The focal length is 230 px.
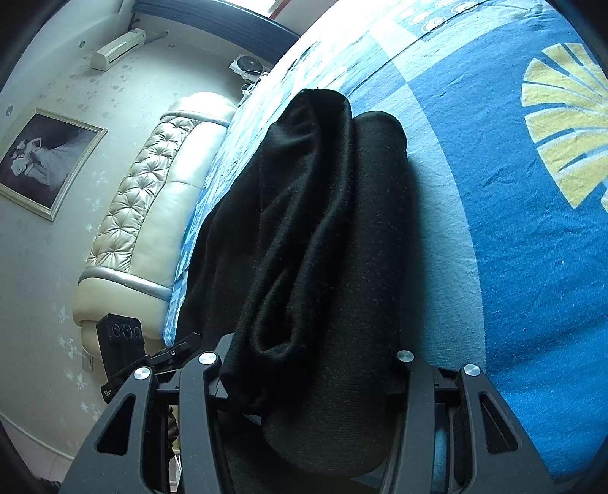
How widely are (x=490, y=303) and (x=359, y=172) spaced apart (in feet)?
0.242

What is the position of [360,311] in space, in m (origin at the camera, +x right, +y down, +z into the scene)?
(0.017, 0.018, 0.073)

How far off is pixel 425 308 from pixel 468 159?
0.073 meters

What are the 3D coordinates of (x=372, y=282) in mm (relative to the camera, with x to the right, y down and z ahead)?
(22, 9, 76)

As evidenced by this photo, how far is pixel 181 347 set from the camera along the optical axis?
19.6 centimetres

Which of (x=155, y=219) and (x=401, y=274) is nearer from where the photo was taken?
(x=401, y=274)

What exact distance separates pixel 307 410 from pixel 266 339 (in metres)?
0.030

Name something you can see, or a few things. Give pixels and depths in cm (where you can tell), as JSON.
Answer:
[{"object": "padded headboard", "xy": [152, 212], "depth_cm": 104.1}, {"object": "patterned blue bedspread", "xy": [532, 227]}]

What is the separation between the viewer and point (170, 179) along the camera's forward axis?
114.1cm

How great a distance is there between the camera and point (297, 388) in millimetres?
74

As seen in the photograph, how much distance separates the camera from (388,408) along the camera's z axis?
2.44 inches

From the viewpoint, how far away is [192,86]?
165.8cm

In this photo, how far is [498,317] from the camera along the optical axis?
0.060 metres

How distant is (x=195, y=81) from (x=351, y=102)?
2539 millimetres

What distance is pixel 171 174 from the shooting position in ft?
3.787

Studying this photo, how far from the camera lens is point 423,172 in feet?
0.344

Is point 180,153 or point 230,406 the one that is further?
point 180,153
